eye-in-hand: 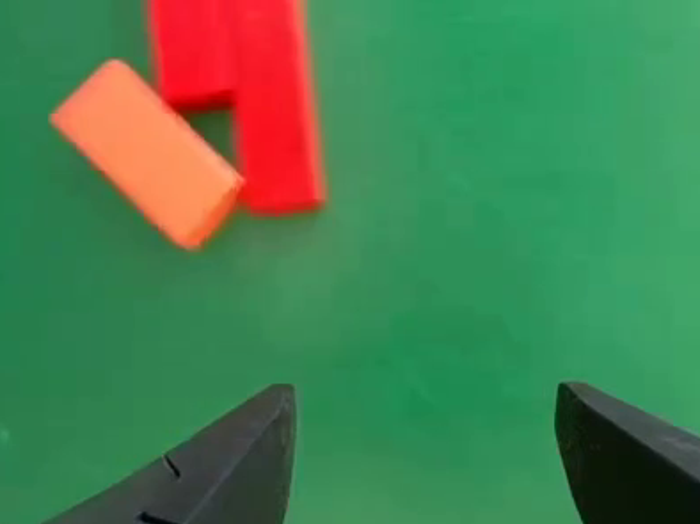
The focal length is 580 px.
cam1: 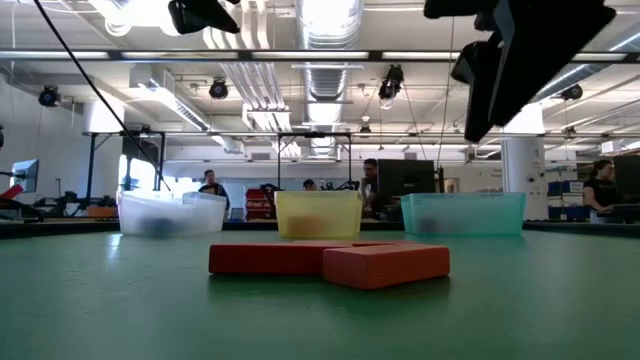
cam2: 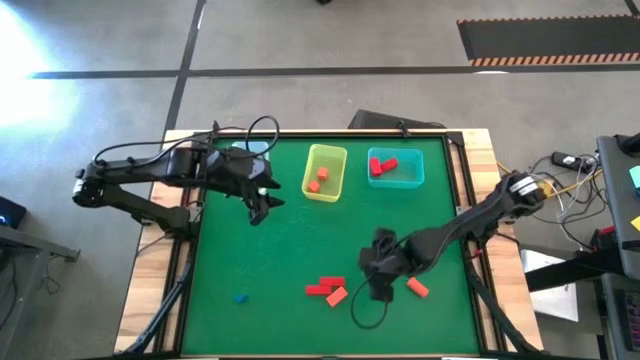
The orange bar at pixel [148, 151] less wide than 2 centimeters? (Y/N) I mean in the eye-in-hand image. N
